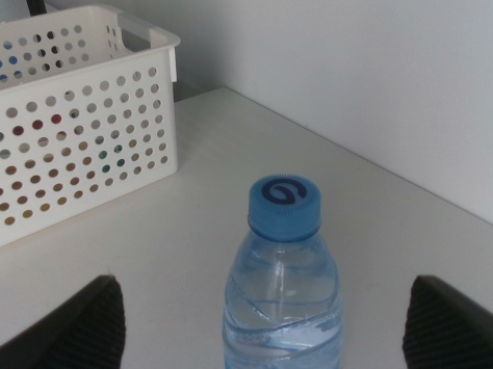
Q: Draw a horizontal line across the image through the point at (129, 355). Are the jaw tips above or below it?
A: above
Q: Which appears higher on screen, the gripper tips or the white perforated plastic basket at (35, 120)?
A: the white perforated plastic basket at (35, 120)
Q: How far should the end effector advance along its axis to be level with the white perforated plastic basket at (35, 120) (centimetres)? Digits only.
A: 27.7
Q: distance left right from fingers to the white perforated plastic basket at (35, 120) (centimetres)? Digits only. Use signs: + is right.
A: -17.5
